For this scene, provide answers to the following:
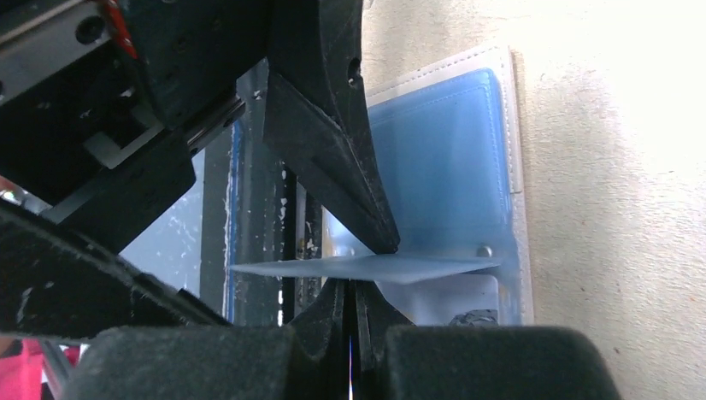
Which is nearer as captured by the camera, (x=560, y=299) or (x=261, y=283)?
(x=560, y=299)

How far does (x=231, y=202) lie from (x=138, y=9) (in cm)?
22.0

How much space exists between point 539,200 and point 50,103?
0.472 ft

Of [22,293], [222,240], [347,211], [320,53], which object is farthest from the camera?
[222,240]

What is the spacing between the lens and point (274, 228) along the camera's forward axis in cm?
24.4

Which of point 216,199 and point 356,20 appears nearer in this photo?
point 356,20

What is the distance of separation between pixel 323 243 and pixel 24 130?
152 mm

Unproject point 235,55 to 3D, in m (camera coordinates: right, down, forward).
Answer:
(-0.034, -0.042, 0.107)

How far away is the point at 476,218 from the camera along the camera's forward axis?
0.14m

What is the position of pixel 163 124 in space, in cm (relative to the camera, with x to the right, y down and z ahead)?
(-5.4, -2.1, 10.5)

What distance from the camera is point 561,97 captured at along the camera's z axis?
128 mm

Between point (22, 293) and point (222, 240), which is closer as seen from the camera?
point (22, 293)

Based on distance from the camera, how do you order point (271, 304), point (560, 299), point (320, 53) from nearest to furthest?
point (320, 53)
point (560, 299)
point (271, 304)

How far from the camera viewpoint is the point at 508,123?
0.14 m

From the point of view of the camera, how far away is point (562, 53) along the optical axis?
5.05 inches

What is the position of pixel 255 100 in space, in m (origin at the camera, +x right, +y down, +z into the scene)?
(-0.070, -0.072, 0.268)

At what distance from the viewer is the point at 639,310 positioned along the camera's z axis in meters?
0.11

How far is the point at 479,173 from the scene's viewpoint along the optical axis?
0.464 feet

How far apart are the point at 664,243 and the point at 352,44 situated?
108 millimetres

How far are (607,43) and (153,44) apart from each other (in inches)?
5.21

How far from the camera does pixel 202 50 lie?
0.09 m

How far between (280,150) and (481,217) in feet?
0.28

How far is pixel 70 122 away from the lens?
0.09 meters
